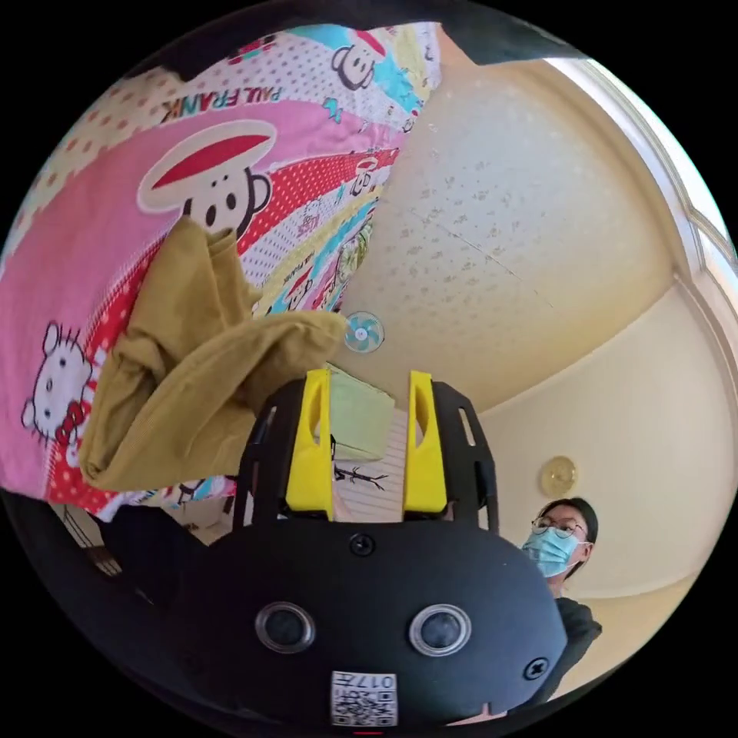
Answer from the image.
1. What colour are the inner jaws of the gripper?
Bright yellow
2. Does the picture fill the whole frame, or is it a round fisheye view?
It is a round fisheye view with black corners.
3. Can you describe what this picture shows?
A black gripper with two jaws is in a room beside a cartoon-print fabric with a folded cloth on it, while a person wearing glasses stands at the lower right.
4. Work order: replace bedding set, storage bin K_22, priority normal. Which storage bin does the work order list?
K_22
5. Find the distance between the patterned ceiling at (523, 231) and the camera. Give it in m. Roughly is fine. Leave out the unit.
1.1
